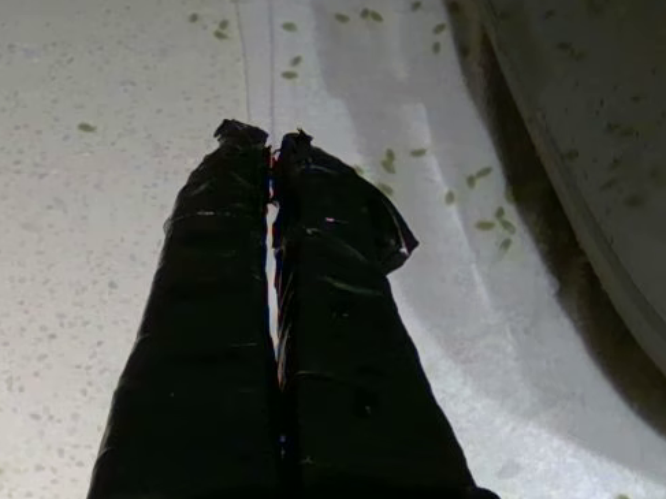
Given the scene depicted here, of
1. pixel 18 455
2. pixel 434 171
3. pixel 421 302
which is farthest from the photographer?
pixel 434 171

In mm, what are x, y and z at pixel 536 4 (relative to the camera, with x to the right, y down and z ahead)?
(78, -95, 365)

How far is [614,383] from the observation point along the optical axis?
1.202 feet

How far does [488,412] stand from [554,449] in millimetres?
26

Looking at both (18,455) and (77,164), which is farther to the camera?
(77,164)

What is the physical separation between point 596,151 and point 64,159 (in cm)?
22.7

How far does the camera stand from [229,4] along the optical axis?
488mm

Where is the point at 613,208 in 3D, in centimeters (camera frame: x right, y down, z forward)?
(9.4, -1.4, 32.6)

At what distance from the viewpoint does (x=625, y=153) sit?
0.316m

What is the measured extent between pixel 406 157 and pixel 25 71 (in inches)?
7.68

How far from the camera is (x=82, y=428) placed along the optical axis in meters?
0.320

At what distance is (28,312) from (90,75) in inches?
5.77

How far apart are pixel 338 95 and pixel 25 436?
230 millimetres

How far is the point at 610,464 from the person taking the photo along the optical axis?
34.3 cm

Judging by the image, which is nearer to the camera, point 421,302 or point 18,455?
point 18,455

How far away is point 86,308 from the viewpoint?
353 mm

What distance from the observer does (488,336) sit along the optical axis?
371mm

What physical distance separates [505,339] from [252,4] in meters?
0.235

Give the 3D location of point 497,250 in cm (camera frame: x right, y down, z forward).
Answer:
(6.9, 0.1, 40.1)

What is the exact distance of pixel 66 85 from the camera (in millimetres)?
433

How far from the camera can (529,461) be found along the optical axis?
1.110 feet

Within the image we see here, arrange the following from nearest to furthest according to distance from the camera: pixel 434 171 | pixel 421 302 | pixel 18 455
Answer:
pixel 18 455, pixel 421 302, pixel 434 171
